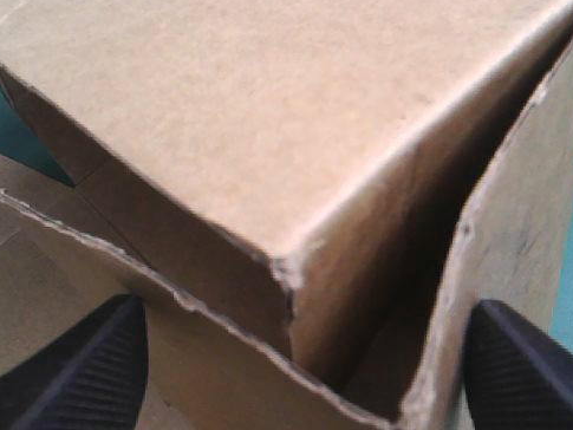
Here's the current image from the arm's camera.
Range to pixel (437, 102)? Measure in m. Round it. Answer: 0.11
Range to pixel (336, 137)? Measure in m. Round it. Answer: 0.11
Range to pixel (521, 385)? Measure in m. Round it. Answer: 0.10
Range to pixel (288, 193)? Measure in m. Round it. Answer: 0.10
